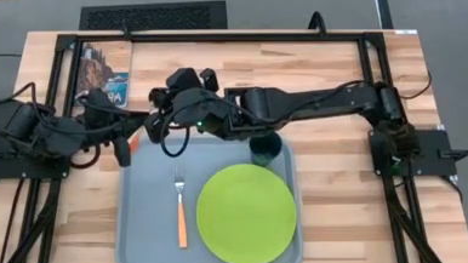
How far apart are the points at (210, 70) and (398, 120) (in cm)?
35.7
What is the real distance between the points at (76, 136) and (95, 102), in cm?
8.2
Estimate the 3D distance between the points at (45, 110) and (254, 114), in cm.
37.6
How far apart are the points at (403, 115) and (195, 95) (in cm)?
37.4
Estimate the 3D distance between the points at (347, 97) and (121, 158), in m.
0.413
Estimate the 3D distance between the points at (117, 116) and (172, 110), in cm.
13.3
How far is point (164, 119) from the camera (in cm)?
69.4
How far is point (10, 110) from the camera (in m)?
0.693
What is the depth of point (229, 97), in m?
0.644
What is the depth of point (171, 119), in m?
0.718
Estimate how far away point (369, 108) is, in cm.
63.8
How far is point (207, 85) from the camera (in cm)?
76.0
